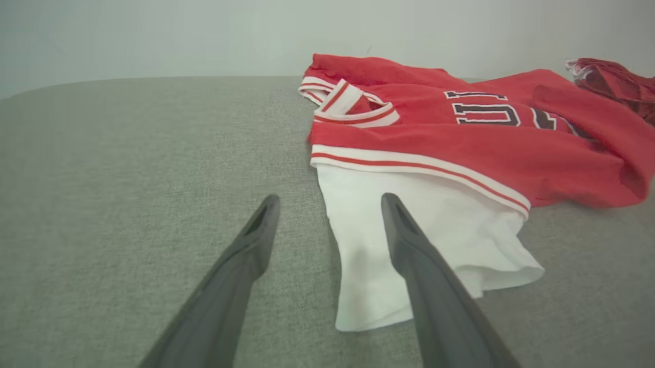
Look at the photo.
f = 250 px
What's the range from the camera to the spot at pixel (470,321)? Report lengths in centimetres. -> 5.9
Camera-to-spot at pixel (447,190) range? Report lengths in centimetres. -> 17.5
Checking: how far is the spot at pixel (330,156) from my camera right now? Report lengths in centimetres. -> 18.2
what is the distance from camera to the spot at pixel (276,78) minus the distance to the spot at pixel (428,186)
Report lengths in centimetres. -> 15.7
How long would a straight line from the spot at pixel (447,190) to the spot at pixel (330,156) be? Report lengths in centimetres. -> 8.7
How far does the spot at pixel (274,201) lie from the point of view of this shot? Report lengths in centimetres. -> 10.2
